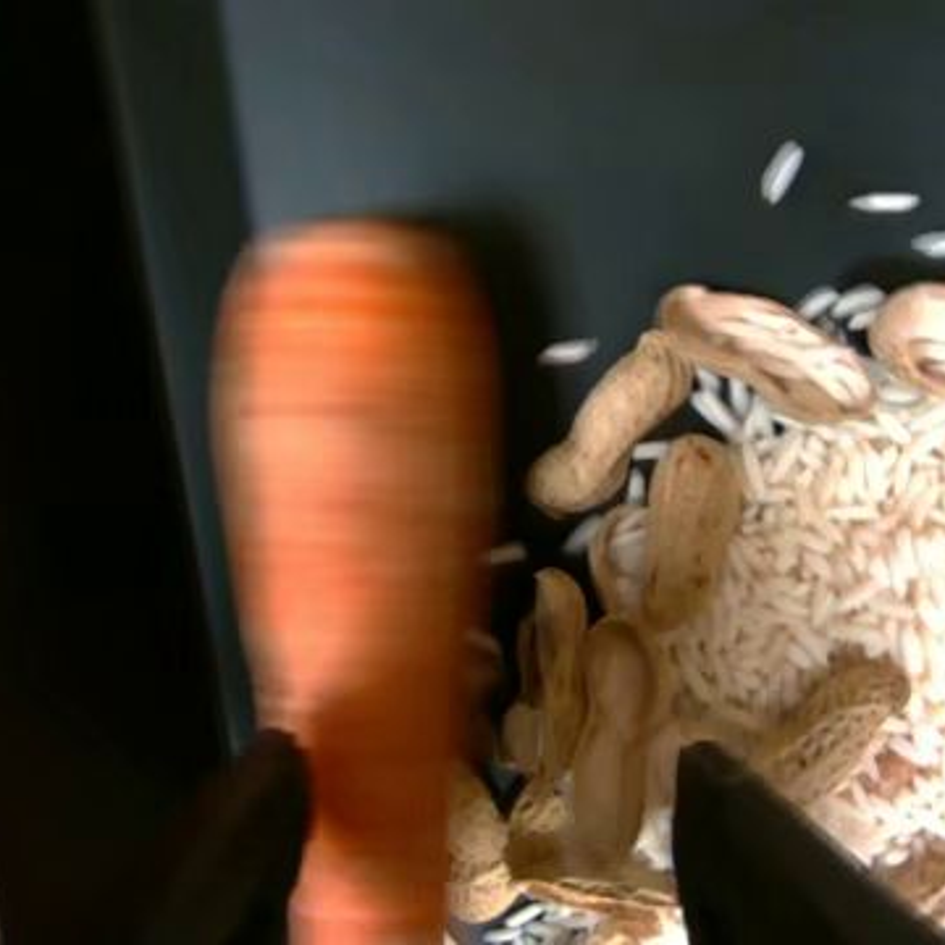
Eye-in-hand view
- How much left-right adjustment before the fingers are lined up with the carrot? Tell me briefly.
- 1.4 cm left, roughly.
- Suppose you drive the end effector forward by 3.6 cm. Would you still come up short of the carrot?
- No
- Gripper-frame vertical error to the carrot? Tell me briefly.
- About 4.1 cm up.
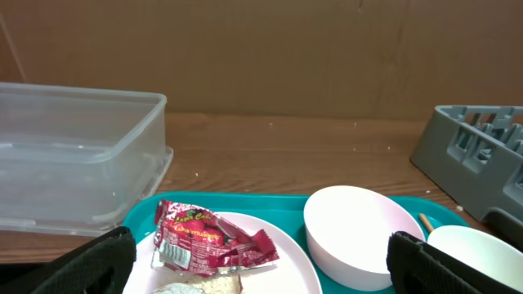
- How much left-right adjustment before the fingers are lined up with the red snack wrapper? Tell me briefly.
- 6.0 cm left, roughly.
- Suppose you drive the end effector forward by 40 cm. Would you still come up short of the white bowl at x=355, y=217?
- No
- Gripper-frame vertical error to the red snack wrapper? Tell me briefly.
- About 13.2 cm down.
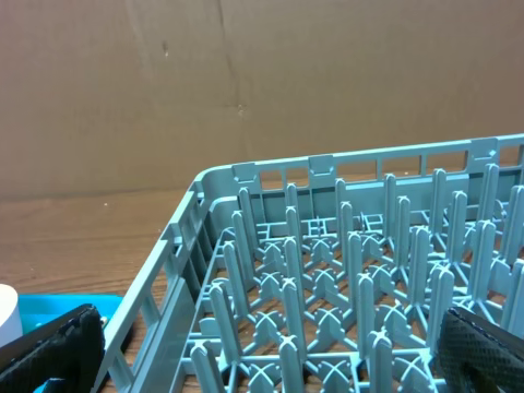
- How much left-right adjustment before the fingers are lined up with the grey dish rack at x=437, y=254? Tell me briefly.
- 17.0 cm right, roughly.
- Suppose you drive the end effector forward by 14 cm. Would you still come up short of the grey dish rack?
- Yes
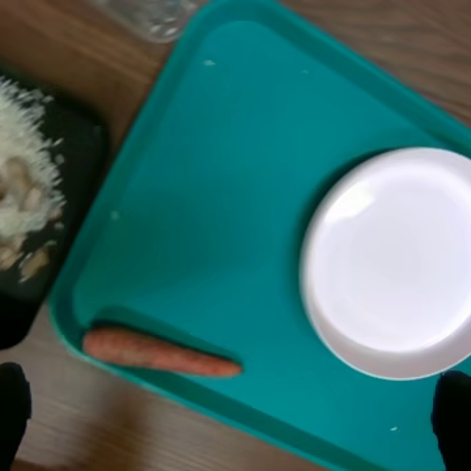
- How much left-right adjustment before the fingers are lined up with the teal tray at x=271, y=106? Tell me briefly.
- 2.9 cm right, roughly.
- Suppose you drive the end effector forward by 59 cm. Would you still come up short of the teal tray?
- No
